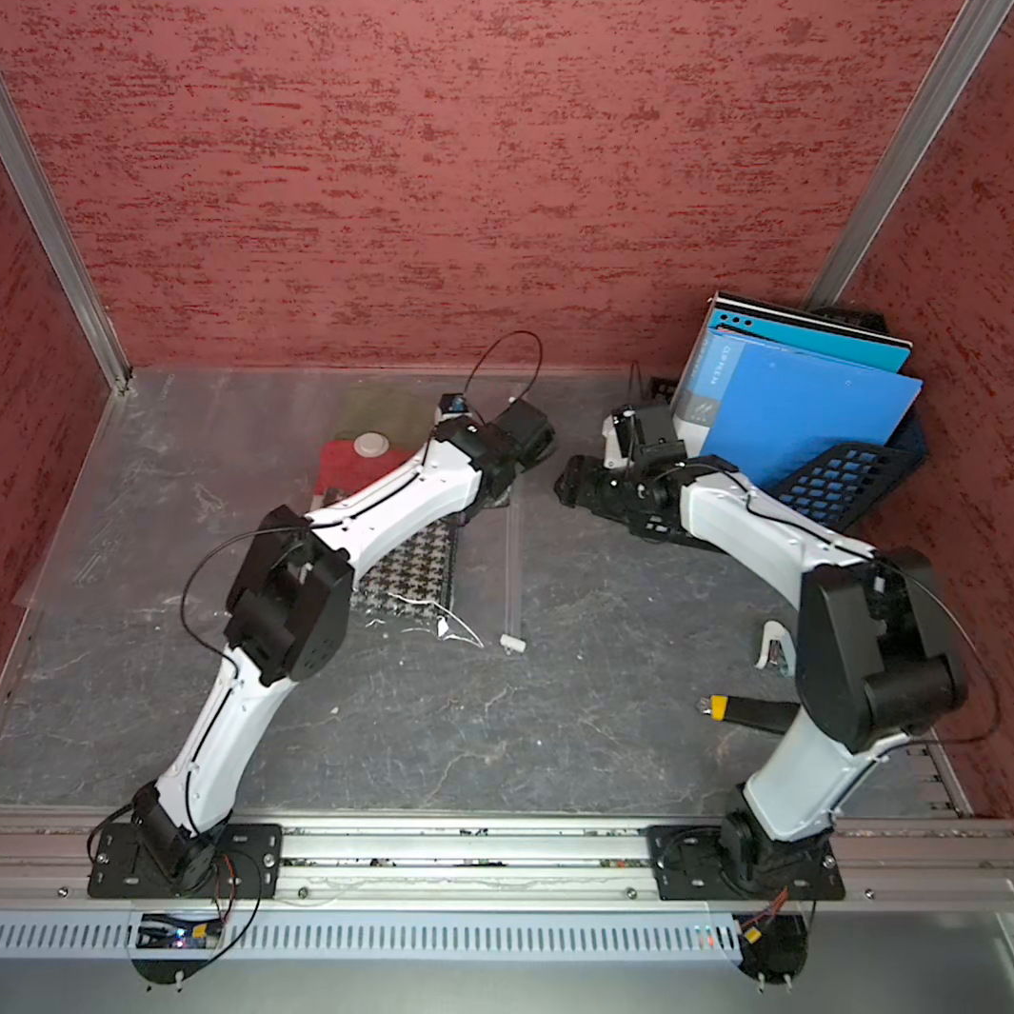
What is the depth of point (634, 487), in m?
0.73
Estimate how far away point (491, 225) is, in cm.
102.7
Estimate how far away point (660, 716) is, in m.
0.86
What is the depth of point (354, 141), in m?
0.93
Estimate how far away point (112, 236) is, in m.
1.06
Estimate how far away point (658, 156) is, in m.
0.95
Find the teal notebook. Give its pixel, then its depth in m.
(751, 319), 0.875 m
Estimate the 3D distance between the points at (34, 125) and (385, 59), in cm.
48.2
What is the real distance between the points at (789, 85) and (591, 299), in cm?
38.7
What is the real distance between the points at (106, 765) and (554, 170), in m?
0.96
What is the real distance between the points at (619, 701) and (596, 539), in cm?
23.7
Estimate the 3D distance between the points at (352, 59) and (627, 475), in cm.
60.4
